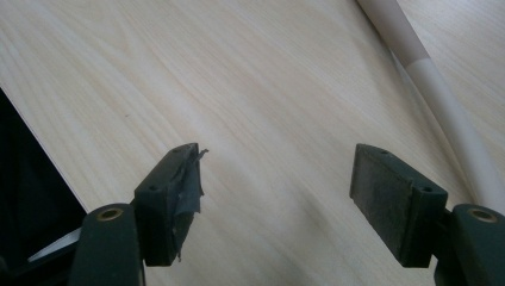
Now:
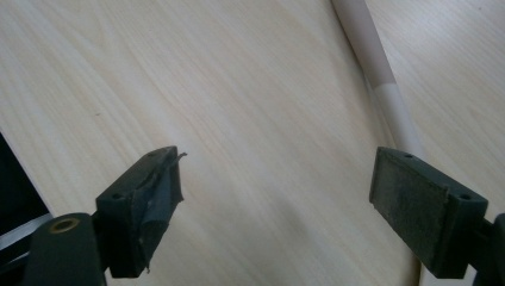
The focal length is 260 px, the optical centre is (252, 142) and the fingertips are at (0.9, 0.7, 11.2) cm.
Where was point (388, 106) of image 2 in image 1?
[423, 83]
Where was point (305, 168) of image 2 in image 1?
[342, 154]
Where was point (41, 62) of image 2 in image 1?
[69, 71]
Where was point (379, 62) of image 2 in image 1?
[408, 40]
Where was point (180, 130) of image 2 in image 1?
[209, 124]
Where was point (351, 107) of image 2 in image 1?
[384, 89]
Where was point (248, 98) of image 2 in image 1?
[275, 88]
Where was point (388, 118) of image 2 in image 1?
[425, 96]
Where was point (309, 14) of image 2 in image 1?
[327, 2]
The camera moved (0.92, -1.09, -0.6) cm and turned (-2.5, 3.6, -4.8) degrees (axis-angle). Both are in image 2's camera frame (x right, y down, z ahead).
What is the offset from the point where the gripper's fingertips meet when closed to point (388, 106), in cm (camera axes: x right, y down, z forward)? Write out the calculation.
Same point in image 1: (423, 83)
Lens distortion: small
Without the rotation = (423, 83) rotated by (2.5, -3.6, 4.8) degrees = (407, 87)
Parallax in x = 407 - 388 = 19 px
Pixels from centre = 407 - 252 = 155 px
Depth = (focal length × move right - pixels from centre × move ahead) / parallax = (260 × 0.92 - 155 × (-0.6)) / 19 = (239.2 - (-93)) / 19 = 332.2 / 19 = 17.5 cm
Right of the camera = (x - centre x) × depth / focal length = (388 - 252) × 17.5 / 260 = 9.2 cm
Down from the camera = (y - centre y) × depth / focal length = (106 - 142) × 17.5 / 260 = -2.4 cm
Offset = (right, down, depth) - fingertips = (9.2, -2.4, 17.5) - (0.9, 0.7, 11.2) = (8.3, -3.1, 6.3) cm
Between the fingers? no
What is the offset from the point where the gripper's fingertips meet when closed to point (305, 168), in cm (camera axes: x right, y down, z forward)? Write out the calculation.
Same point in image 1: (342, 154)
Lens distortion: small
Without the rotation = (342, 154) rotated by (2.5, -3.6, 4.8) degrees = (323, 149)
Parallax in y = 149 - 168 = -19 px
Pixels from centre = 149 - 142 = 7 px
Depth = (focal length × move down - pixels from centre × move ahead) / parallax = (260 × (-1.09) - 7 × (-0.6)) / (-19) = (-283.4 - (-4.2)) / (-19) = -279.2 / (-19) = 14.7 cm
Right of the camera = (x - centre x) × depth / focal length = (305 - 252) × 14.7 / 260 = 3.0 cm
Down from the camera = (y - centre y) × depth / focal length = (168 - 142) × 14.7 / 260 = 1.5 cm
Offset = (right, down, depth) - fingertips = (3.0, 1.5, 14.7) - (0.9, 0.7, 11.2) = (2.1, 0.8, 3.5) cm
Between the fingers? no
